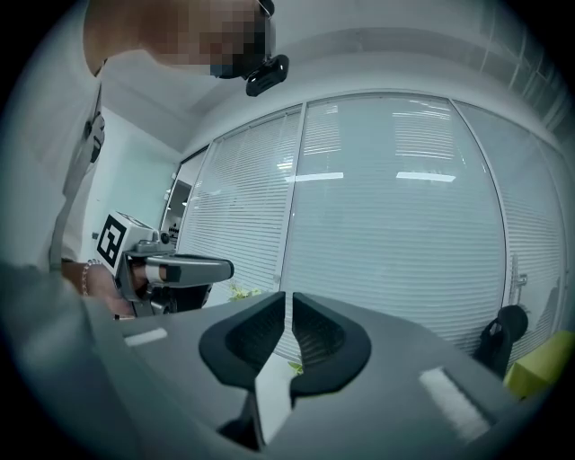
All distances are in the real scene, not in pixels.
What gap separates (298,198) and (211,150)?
4.190 feet

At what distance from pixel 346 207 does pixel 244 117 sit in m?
1.398

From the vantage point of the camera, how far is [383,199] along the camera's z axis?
1.625 feet

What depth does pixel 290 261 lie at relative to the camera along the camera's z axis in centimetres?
60.1

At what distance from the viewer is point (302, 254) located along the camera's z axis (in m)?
0.588

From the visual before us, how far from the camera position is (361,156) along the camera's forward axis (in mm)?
577

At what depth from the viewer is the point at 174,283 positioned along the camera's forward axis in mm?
115

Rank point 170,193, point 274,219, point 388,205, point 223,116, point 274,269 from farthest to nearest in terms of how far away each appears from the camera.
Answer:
1. point 170,193
2. point 223,116
3. point 274,219
4. point 274,269
5. point 388,205

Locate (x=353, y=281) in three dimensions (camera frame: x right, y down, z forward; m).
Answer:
(0.253, 0.212, 0.477)

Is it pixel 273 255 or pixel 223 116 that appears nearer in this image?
pixel 273 255

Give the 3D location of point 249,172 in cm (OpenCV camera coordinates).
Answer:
(-27.0, -38.1, 88.2)

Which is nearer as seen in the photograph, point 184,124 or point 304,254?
point 304,254

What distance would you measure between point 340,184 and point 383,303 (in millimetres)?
529

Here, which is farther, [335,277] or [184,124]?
[184,124]

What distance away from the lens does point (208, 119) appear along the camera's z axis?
1707 mm

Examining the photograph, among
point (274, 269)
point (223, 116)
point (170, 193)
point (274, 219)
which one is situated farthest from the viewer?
point (170, 193)

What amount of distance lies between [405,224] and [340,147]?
494 millimetres

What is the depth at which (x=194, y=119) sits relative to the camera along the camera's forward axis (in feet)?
5.966

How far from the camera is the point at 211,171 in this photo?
1128 millimetres

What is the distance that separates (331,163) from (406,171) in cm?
36.2

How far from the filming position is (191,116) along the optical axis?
176.2 cm

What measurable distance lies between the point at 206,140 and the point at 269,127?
1055 mm

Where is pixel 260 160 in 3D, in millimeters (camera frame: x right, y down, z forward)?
(-187, -456, 862)
